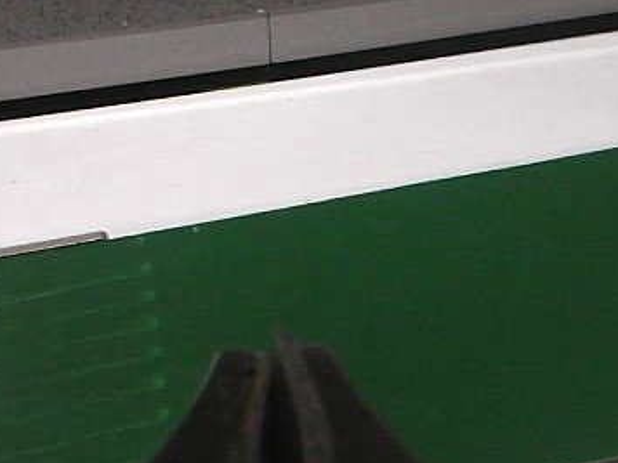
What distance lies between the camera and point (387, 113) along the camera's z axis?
54.0 centimetres

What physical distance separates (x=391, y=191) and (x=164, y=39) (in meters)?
0.214

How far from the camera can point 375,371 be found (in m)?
0.333

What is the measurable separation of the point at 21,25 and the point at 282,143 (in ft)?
0.563

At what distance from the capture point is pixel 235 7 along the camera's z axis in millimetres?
520

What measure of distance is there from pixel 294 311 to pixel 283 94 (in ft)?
0.782

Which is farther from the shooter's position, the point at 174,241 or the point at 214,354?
the point at 174,241

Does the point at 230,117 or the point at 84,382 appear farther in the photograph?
the point at 230,117

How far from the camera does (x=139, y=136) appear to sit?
0.534m

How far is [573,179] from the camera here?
0.400 m

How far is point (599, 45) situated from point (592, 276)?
10.71 inches

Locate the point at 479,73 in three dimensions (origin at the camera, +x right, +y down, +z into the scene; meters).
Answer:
(0.112, -0.104, 0.564)

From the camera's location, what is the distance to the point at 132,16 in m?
0.512

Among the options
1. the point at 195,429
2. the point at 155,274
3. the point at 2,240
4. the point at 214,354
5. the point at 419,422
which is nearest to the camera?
the point at 195,429

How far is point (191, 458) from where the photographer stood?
0.276 ft

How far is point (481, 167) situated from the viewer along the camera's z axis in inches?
19.88

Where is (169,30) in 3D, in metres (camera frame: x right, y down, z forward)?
(-0.088, -0.126, 0.528)

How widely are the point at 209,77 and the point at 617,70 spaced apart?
26.5 cm

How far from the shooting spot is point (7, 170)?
51.4 cm

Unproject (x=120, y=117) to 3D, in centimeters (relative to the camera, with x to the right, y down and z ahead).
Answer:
(-12.3, -7.5, 54.8)

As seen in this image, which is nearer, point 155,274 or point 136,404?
point 136,404

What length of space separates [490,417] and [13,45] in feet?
1.197

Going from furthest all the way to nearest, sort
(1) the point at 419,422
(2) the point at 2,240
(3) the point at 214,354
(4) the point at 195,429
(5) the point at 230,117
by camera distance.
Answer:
(5) the point at 230,117 > (2) the point at 2,240 > (3) the point at 214,354 > (1) the point at 419,422 > (4) the point at 195,429
